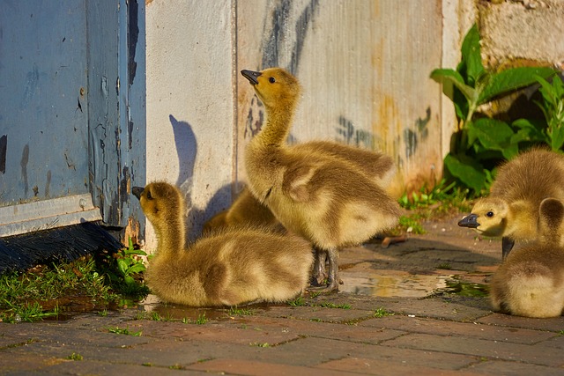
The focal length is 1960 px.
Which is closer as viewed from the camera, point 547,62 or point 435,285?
point 435,285

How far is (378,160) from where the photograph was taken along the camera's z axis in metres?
14.9

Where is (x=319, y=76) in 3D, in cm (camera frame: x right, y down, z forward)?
(35, -106, 1856)

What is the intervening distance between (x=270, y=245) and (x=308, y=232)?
101 cm

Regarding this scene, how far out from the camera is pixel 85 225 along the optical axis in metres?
13.7

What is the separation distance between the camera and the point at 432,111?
72.8 feet

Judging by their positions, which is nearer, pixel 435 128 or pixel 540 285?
pixel 540 285

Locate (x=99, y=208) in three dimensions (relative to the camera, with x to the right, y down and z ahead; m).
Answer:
(-1.31, 0.15, 14.04)

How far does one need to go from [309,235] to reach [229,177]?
301 centimetres

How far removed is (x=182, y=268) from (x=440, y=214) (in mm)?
8653

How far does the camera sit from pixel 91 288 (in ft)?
42.2

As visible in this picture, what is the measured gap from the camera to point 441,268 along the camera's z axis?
1537cm

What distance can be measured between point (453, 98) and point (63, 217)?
984 cm

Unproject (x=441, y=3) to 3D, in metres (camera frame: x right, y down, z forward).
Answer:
(1.81, -2.09, 22.20)

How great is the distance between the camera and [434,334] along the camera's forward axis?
34.0 ft

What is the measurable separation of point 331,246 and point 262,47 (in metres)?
3.96

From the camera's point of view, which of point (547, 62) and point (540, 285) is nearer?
point (540, 285)

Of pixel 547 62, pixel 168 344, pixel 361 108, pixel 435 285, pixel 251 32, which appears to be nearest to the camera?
pixel 168 344

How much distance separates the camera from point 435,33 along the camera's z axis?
22.1 meters

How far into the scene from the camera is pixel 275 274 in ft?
39.6

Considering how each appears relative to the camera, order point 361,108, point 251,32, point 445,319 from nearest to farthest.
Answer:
point 445,319, point 251,32, point 361,108

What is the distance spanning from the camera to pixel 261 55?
1678 centimetres

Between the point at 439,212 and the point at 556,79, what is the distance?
2.40m
